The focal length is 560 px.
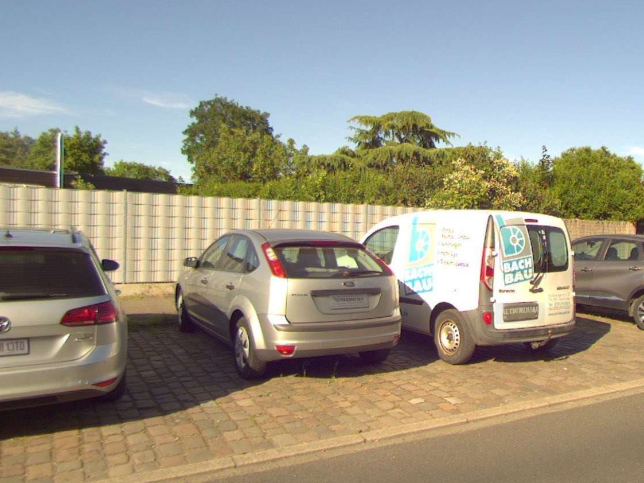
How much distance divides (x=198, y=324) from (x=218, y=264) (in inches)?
73.9

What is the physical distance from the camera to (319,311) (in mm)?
5606

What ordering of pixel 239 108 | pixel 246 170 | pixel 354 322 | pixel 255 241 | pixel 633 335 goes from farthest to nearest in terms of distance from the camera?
pixel 239 108 → pixel 246 170 → pixel 633 335 → pixel 255 241 → pixel 354 322

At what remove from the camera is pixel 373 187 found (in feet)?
54.8

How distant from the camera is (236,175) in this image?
859 inches

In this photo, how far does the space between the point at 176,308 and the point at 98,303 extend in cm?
349

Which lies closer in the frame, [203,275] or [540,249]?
[540,249]

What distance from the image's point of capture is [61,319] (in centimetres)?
437

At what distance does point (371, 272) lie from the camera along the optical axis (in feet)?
19.3

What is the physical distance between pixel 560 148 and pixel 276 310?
16873 mm

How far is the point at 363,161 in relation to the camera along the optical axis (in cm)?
2083

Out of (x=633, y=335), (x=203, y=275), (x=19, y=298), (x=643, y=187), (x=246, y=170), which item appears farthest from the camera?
(x=246, y=170)

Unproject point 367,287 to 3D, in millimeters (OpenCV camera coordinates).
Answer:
(480, 459, 5852)

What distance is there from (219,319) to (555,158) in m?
15.6

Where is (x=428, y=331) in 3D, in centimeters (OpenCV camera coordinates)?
(136, 109, 704)

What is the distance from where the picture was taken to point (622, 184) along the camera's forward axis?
17.2 metres

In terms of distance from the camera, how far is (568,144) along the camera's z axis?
62.0 feet

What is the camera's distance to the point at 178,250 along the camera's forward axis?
11366 millimetres

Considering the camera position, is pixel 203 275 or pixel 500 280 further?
pixel 203 275

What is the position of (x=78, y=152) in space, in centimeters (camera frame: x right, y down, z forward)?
(-2347, -832, 5868)

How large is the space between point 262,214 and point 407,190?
6.05 metres

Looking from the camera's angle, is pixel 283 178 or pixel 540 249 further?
pixel 283 178

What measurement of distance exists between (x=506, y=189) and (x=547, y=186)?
3038 mm
